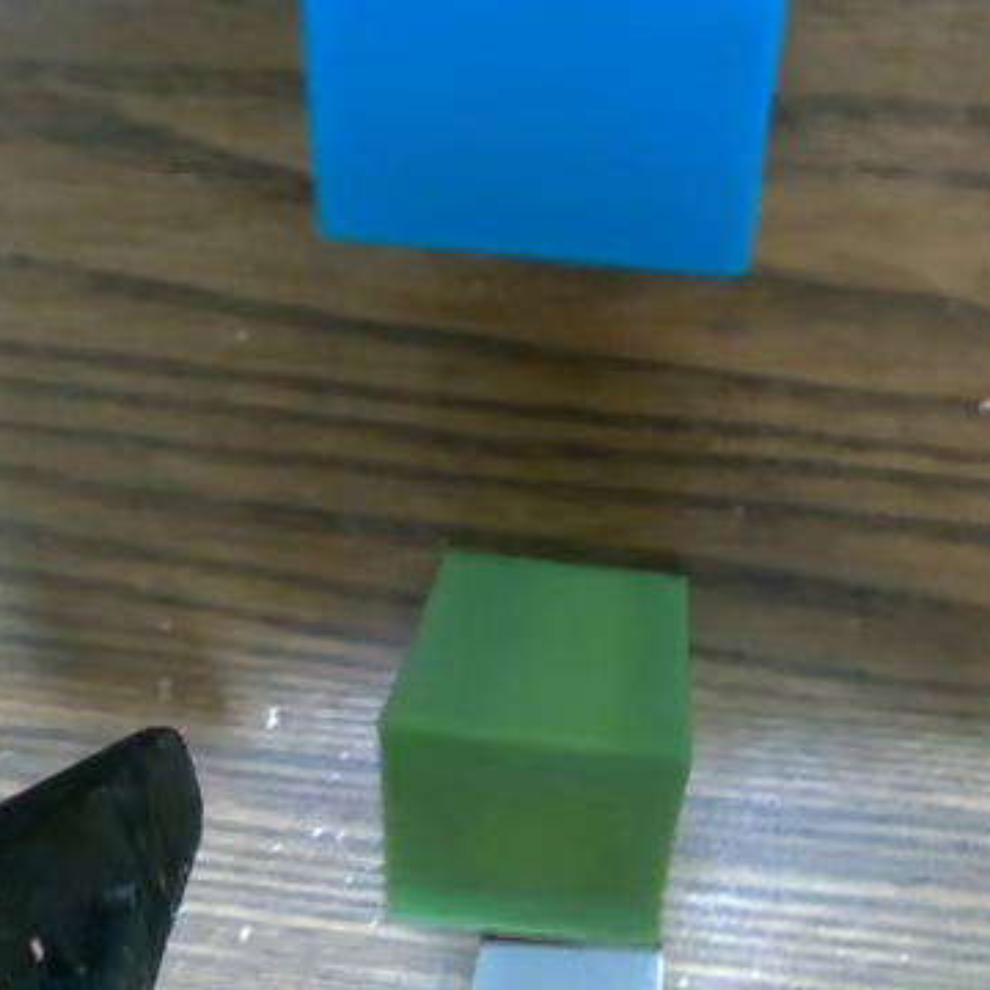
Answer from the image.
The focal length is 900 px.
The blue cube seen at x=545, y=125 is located 72 mm from the end effector's fingertips.
